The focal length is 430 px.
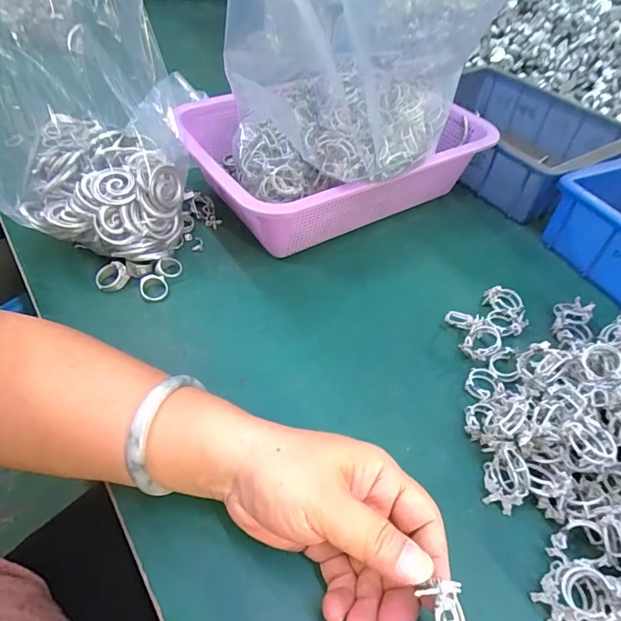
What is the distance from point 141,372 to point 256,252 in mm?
201

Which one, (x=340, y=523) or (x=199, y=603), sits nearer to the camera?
(x=340, y=523)

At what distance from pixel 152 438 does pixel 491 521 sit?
8.30 inches

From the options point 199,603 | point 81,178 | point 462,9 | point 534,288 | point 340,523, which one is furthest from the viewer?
point 462,9

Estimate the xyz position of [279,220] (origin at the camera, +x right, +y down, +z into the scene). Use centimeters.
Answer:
(-2.5, -7.2, 34.3)

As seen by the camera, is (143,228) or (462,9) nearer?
(143,228)

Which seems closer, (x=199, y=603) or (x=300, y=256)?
(x=199, y=603)

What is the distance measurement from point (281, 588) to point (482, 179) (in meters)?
0.46

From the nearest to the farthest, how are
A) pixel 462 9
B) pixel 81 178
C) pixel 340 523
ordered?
pixel 340 523 < pixel 81 178 < pixel 462 9

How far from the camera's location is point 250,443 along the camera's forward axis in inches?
8.63

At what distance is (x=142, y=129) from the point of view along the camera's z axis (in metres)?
0.40

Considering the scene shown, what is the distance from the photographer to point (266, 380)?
330mm

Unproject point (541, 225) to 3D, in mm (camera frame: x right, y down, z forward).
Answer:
(258, -96, 479)

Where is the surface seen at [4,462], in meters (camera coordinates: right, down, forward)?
(-0.183, 0.091, 0.255)

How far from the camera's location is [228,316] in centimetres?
37.0

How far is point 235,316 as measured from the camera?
0.37m

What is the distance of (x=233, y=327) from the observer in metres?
0.36

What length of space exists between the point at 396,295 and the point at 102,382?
0.848 feet

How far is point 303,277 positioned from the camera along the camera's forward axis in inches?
15.92

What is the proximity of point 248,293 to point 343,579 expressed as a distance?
241 mm

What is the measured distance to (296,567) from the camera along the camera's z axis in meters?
0.24

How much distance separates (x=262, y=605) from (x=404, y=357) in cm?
20.1

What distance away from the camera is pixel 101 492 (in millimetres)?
403
